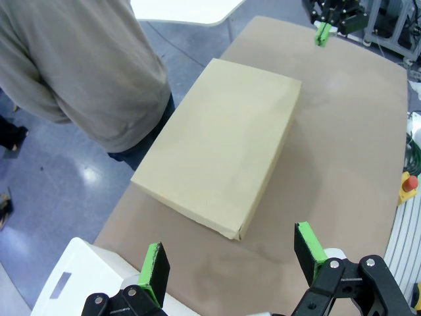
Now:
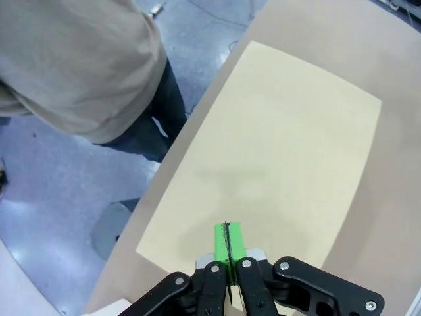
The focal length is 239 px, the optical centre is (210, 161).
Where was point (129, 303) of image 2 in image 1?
[121, 255]
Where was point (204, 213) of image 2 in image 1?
[178, 150]
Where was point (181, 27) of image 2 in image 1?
[177, 76]
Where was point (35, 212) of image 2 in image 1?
[38, 239]
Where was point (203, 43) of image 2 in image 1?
hidden
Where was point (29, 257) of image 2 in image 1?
[28, 281]
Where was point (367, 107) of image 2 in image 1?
[289, 85]
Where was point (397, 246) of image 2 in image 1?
[350, 198]
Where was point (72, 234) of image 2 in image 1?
hidden
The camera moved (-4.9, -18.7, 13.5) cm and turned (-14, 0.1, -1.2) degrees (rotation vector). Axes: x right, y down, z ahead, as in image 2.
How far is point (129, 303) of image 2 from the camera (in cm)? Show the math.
Same point in image 1: (121, 255)
Lens distortion: too large to triangulate
Depth ≈ 38.3 cm
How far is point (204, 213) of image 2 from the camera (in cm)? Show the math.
Same point in image 1: (178, 150)
Lens distortion: small
Without the rotation = (178, 150) rotated by (14, -0.1, 1.2) degrees = (177, 89)
Parallax in y = 89 − 213 = -124 px
Pixels from centre = 89 − 161 = -72 px
Depth = (focal length × move down − pixels from centre × move ahead) ÷ parallax = (239 × (-18.7) − (-72) × 13.5) ÷ (-124) = (-4469.3 − (-972)) ÷ (-124) = -3497.3 ÷ (-124) = 28.2 cm
